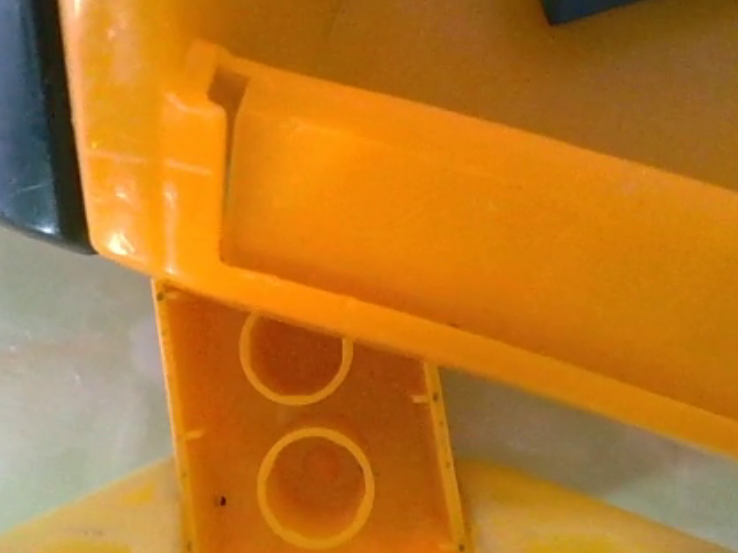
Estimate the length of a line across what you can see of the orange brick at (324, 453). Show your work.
Real size: about 3.1 cm
Opposite edges: (178, 470), (447, 439)
Apparent size = sqrt((447 - 178)^2 + (470 - 439)^2) = 271 px
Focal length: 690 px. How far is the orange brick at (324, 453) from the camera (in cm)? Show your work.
Depth = focal length * real size / apparent size = 690 * 3.1 / 271 = 7.9 cm
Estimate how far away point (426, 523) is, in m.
0.07
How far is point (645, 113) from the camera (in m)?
0.10
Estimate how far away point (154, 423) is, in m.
0.10
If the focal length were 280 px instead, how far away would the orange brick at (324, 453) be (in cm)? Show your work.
Depth = focal length * real size / apparent size = 280 * 3.1 / 271 = 3.2 cm
